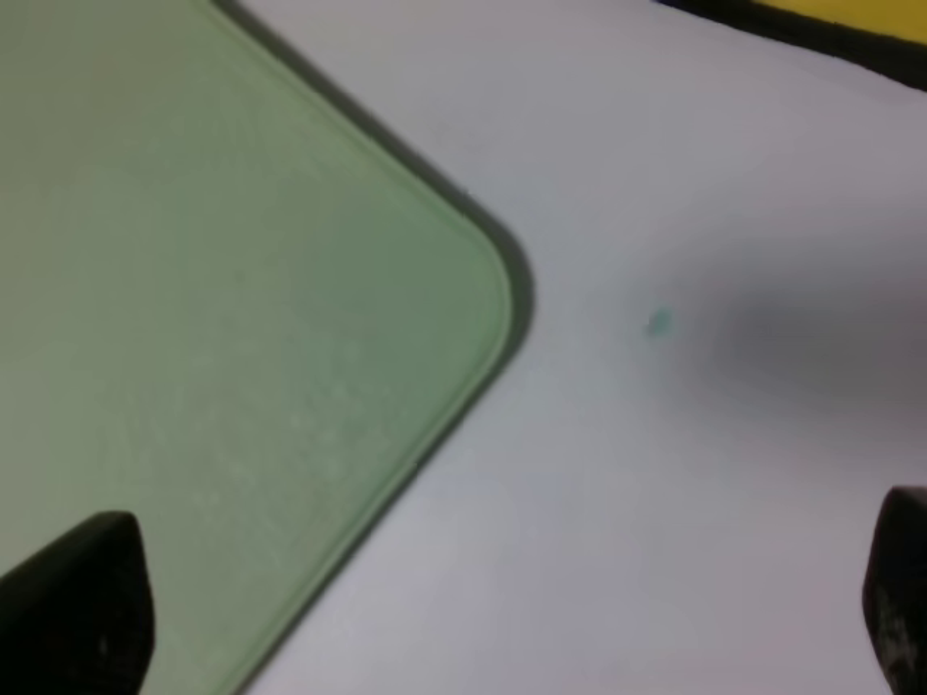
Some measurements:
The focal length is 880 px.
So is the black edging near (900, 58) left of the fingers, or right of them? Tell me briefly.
Looks like right.

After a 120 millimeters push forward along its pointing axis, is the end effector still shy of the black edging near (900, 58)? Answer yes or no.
Yes

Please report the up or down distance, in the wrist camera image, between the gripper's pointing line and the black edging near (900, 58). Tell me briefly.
52 millimeters up in the wrist view.

